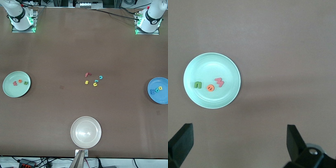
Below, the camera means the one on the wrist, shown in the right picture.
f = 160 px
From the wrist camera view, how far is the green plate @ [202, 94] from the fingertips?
0.448 m
